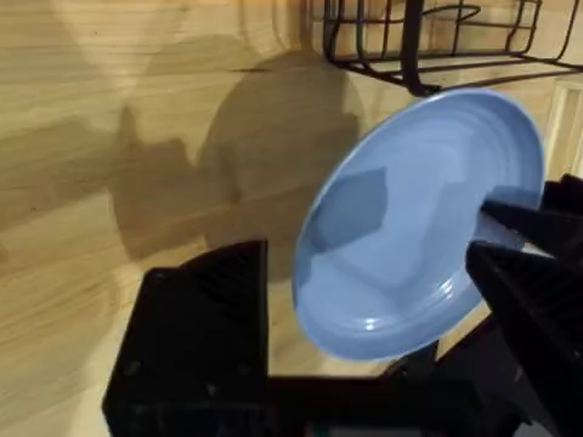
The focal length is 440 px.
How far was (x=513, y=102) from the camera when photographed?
8.67 inches

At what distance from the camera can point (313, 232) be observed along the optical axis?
0.23 metres

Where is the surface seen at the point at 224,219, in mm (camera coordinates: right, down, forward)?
(-48, 0, 311)

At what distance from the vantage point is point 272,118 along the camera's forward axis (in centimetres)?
31.5

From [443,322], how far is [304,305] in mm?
91

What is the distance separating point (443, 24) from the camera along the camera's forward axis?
0.43 metres

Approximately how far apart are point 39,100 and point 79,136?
0.03m

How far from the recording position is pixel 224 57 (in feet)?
0.89

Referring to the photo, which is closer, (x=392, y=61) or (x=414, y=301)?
(x=414, y=301)

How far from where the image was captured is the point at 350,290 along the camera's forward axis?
0.26 metres

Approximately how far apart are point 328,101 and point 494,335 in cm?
61.9

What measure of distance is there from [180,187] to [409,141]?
0.14m

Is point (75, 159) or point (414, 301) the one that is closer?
point (75, 159)

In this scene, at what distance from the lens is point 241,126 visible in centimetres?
29.8

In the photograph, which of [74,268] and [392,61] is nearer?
[74,268]

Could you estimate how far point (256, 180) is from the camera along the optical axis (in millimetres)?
322

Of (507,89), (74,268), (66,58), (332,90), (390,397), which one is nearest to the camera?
(390,397)

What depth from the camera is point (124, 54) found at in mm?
229

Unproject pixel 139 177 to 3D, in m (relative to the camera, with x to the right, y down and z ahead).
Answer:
(-0.090, -0.024, 0.255)

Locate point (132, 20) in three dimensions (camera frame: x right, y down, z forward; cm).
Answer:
(-8.3, -10.3, 22.7)

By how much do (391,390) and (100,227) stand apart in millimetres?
200

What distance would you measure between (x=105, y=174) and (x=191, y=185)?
57 mm

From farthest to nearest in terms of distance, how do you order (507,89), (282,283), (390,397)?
(507,89)
(282,283)
(390,397)
